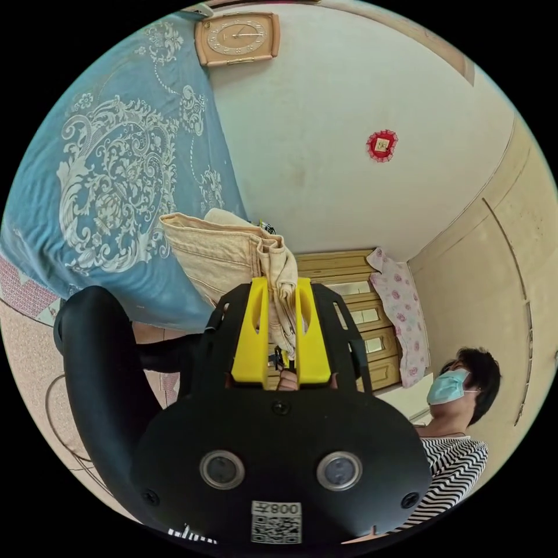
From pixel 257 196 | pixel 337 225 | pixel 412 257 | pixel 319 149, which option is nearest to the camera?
pixel 319 149

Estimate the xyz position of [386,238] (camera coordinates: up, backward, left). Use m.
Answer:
(0.783, -2.357, -1.761)

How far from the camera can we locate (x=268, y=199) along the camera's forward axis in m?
1.580

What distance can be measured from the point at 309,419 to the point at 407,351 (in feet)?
9.264

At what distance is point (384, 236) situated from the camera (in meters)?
2.337

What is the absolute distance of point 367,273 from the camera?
2.498m

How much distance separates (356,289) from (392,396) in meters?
1.846

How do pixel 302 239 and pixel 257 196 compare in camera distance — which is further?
pixel 302 239

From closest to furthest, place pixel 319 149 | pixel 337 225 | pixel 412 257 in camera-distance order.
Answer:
pixel 319 149, pixel 337 225, pixel 412 257

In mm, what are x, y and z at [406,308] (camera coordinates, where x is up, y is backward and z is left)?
(-388, -2188, -2040)

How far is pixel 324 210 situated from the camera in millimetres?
1797

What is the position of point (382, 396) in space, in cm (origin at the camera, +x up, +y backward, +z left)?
(-166.0, -180.7, -149.6)

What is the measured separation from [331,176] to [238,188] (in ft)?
2.999

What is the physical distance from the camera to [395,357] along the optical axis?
6.728 feet

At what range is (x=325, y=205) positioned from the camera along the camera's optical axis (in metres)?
1.722

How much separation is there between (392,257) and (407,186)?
198.7 cm

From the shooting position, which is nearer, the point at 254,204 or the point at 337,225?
the point at 254,204

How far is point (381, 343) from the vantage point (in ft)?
7.081

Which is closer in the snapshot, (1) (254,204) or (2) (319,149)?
(2) (319,149)

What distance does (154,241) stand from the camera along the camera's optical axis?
0.365 meters

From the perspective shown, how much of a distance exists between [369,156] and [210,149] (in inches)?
53.72

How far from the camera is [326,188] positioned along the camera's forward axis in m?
1.496

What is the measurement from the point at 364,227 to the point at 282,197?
4.329ft
